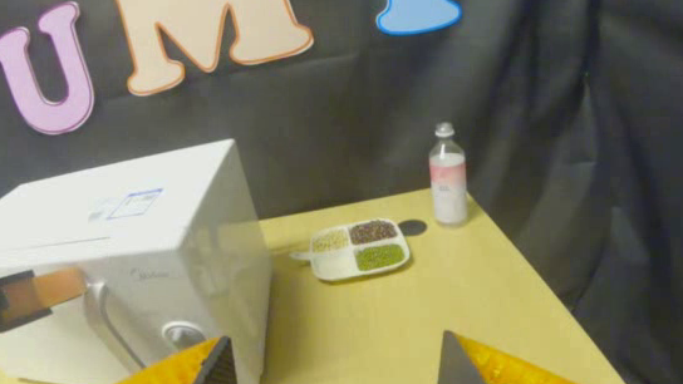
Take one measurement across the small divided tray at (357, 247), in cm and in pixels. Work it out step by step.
Actual span ≈ 16.6 cm
Opposite edges: (307, 260), (407, 241)
Span in the image = sqrt((407 - 307)^2 + (260 - 241)^2) = 102 px
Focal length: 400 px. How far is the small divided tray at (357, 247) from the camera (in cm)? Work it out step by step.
Distance = focal length * actual span / span in the image = 400 * 16.6 / 102 = 65.1 cm
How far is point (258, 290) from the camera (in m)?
0.513
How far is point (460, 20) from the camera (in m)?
0.661
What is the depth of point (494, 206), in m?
0.834
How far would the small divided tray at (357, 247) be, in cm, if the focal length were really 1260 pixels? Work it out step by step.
Distance = focal length * actual span / span in the image = 1260 * 16.6 / 102 = 205.1 cm
